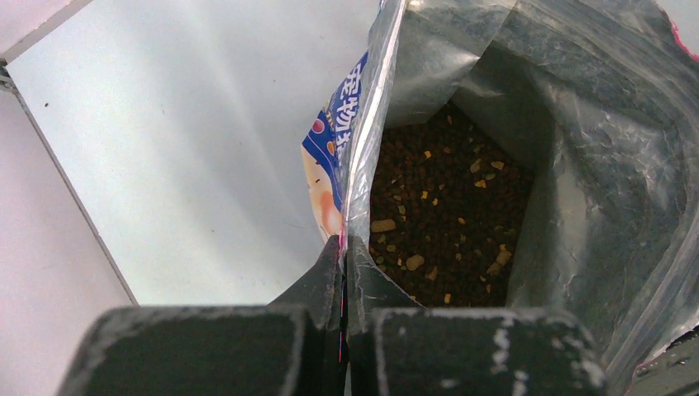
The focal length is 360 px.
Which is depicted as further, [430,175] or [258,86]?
[258,86]

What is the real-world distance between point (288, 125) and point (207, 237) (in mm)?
175

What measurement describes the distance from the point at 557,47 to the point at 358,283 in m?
0.136

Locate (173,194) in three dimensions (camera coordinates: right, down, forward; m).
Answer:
(-0.229, -0.006, 0.451)

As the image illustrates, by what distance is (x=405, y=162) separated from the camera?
319 mm

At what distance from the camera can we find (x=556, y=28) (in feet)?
0.476

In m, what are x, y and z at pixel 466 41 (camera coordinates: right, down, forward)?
(0.058, -0.079, 0.177)

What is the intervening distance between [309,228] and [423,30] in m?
0.290

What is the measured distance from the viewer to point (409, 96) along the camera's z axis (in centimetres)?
24.3

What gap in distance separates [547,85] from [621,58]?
0.046 meters

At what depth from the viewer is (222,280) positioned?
1.466 ft

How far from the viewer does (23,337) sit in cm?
37.0

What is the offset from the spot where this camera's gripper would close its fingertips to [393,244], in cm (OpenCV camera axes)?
(4.0, 2.3, 17.0)

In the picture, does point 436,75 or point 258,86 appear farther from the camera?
point 258,86

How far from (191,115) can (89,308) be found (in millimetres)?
277

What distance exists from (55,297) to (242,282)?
0.715 ft

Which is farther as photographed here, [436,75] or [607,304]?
[436,75]

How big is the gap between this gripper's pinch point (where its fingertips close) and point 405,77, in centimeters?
12.2

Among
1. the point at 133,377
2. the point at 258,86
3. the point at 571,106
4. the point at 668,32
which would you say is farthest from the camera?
the point at 258,86

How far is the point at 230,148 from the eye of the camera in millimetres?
440

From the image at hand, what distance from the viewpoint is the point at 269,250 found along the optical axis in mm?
438

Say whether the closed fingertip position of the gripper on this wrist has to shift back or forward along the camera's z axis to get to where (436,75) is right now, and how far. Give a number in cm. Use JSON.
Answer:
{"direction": "forward", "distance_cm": 5.9}

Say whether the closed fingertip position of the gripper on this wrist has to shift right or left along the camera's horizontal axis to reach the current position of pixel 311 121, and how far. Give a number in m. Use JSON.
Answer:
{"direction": "left", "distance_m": 0.047}

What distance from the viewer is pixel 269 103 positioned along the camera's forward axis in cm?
43.2

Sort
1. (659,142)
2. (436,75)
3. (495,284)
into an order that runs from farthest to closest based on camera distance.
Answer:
(495,284) → (436,75) → (659,142)

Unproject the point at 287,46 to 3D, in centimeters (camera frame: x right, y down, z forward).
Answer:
(-7.9, -18.4, 42.7)

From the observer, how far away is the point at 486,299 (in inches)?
12.15
